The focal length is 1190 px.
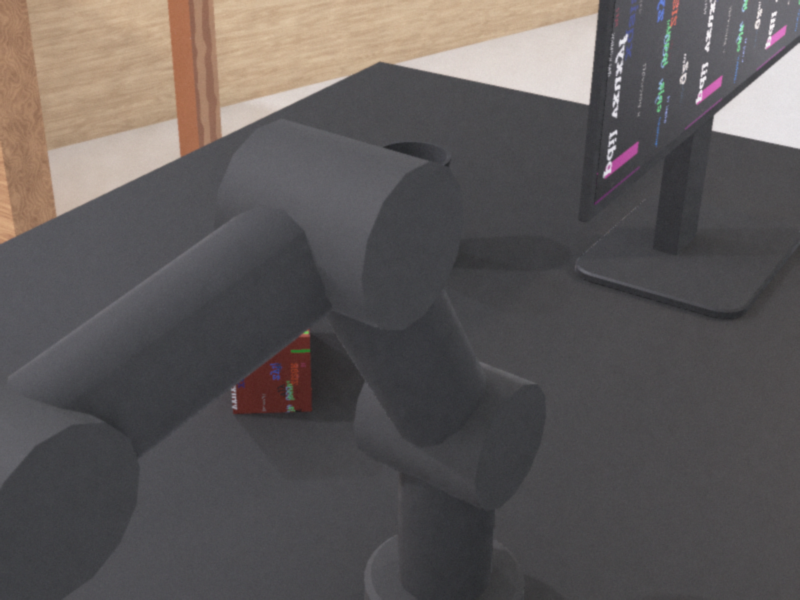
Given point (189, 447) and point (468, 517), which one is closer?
point (468, 517)

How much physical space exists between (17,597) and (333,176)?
205 mm

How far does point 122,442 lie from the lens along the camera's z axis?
464 mm

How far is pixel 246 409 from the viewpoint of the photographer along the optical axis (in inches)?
36.87

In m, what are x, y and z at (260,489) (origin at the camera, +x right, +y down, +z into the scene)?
(-0.101, 0.137, 0.856)

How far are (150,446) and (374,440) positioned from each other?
0.203 meters

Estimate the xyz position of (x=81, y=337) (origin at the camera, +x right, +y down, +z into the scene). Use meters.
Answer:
(-0.127, 0.015, 0.473)

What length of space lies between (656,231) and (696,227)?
0.058m

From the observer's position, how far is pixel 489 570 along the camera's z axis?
2.347ft

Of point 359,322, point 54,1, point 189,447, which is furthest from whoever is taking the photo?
point 54,1

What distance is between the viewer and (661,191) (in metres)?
1.149

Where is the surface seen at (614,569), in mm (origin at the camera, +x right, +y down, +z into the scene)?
(142, 179, 788)

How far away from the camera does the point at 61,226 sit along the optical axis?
1.230 meters

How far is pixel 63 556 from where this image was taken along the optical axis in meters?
0.456

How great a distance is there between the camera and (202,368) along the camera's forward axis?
18.77 inches

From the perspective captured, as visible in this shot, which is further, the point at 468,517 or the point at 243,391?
the point at 243,391

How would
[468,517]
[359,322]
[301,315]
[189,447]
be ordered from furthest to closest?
[189,447], [468,517], [359,322], [301,315]

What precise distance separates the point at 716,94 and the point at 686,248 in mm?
162

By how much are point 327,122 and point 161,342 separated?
3.484 feet

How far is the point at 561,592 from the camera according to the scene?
0.768m

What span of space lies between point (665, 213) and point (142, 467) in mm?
568

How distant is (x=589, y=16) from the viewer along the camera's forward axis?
505.5 cm

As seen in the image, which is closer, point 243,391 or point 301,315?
point 301,315
